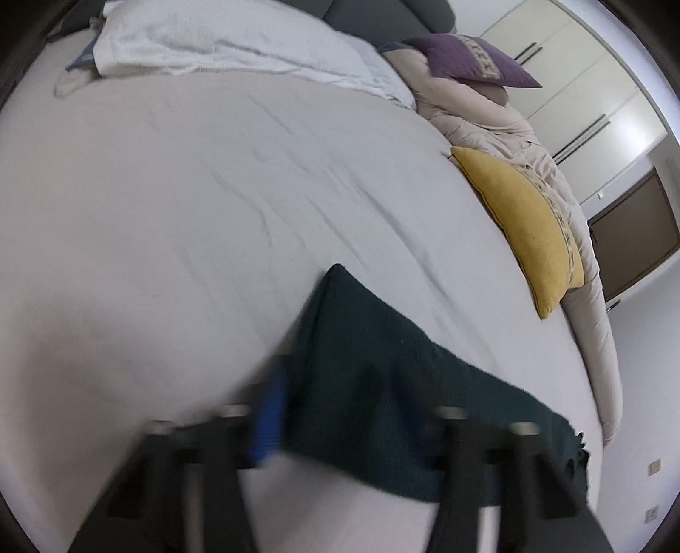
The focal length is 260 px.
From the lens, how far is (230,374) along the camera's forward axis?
0.352ft

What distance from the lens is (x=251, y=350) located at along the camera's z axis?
0.119 metres

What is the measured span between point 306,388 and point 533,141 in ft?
4.036

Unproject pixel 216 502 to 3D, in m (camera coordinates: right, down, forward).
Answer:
(-0.029, 0.049, 0.043)

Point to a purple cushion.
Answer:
(472,59)

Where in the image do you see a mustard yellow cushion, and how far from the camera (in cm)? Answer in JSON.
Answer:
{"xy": [527, 229], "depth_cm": 44.0}

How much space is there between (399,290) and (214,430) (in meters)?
0.159

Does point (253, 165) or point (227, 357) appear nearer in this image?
point (227, 357)

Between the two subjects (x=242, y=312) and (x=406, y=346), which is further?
(x=406, y=346)

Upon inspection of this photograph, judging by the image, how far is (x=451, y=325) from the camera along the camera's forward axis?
0.699ft

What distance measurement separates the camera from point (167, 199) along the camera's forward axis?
0.129 metres

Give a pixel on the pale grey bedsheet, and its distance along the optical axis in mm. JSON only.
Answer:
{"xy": [191, 212], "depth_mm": 135}

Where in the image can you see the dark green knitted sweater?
(382, 374)

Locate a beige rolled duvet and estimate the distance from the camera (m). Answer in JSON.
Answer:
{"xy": [480, 111], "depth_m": 0.628}

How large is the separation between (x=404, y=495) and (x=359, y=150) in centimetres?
33.2

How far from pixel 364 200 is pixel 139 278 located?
7.53 inches

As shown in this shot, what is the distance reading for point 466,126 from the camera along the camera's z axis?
0.657 m

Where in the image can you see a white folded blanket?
(221, 46)

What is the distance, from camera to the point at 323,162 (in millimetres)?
229

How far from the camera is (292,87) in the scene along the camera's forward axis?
30.6 centimetres

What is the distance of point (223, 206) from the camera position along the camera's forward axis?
0.485 ft

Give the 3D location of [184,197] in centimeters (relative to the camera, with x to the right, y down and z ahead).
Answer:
(-9.7, -6.1, 13.6)

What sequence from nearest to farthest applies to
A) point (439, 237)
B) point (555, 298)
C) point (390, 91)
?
point (439, 237) < point (555, 298) < point (390, 91)
